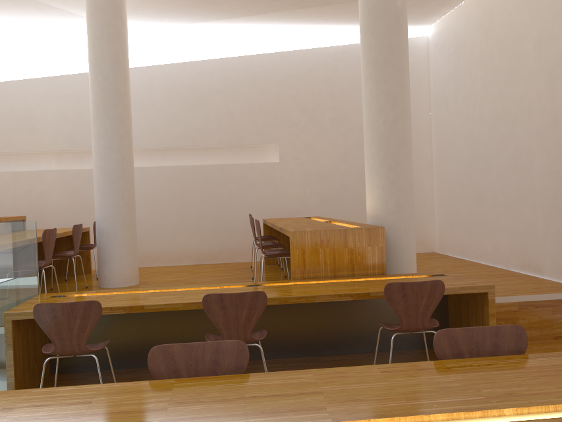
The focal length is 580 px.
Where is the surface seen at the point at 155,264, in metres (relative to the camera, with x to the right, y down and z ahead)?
(-1.73, 0.73, 8.09)

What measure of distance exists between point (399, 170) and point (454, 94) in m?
2.98

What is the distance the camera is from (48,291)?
608 cm

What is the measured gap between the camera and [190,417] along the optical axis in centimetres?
173

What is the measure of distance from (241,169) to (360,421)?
6668 millimetres

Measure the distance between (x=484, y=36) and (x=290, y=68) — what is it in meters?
2.69

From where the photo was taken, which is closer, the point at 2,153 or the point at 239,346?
the point at 239,346

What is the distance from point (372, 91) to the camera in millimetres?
5137

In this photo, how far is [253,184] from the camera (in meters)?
8.20

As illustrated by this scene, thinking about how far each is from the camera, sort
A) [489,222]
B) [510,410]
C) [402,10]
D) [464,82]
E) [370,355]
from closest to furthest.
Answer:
[510,410] → [370,355] → [402,10] → [489,222] → [464,82]

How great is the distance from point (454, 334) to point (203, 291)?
223 centimetres

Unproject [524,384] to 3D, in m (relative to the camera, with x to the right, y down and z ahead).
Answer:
(0.79, 0.57, 1.91)

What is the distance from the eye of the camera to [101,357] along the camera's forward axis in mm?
4402

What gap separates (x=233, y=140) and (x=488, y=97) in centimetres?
340

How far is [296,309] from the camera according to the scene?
14.9ft

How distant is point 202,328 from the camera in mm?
4474

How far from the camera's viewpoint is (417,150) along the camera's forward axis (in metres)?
8.42

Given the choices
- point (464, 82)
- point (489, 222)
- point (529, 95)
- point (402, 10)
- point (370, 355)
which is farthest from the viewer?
point (464, 82)

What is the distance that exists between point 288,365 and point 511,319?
188cm

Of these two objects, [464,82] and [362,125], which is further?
[362,125]

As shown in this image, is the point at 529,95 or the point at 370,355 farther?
the point at 529,95

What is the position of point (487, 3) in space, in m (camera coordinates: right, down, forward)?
(2.32, -2.33, 6.55)

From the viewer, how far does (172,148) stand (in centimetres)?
830
